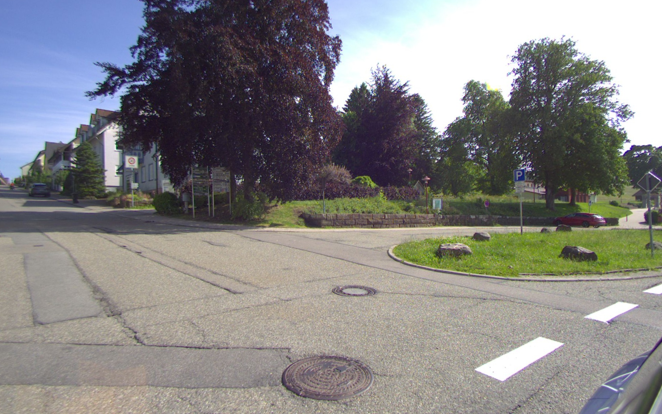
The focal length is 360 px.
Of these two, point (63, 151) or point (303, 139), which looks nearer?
point (303, 139)

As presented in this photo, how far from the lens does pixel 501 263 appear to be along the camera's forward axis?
892 centimetres

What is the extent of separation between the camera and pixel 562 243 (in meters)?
12.3

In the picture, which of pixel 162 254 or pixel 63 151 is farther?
pixel 63 151

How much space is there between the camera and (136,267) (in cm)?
768

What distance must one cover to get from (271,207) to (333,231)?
579cm

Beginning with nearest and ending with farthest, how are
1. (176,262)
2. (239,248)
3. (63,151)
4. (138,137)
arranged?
(176,262)
(239,248)
(138,137)
(63,151)

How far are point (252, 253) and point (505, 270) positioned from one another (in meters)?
6.45

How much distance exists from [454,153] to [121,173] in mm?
60320

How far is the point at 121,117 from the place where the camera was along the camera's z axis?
19710mm

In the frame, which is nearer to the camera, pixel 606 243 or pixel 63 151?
pixel 606 243

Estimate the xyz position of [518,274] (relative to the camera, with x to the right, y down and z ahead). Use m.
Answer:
(4.27, 1.47, 8.32)

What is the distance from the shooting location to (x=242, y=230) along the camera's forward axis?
660 inches

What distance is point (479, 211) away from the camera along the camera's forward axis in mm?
32697

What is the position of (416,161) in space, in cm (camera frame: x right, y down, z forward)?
(1638, -833, 6942)

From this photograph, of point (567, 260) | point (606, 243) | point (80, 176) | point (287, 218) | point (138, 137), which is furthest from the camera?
point (80, 176)

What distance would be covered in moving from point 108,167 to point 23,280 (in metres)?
43.3

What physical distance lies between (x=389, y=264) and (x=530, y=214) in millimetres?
36699

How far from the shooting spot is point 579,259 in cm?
917

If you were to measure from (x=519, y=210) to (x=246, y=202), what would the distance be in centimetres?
3315

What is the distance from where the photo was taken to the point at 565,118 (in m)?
38.4

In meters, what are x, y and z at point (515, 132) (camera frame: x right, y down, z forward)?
(19.75, -7.69, 39.16)

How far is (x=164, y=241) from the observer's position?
11.7m
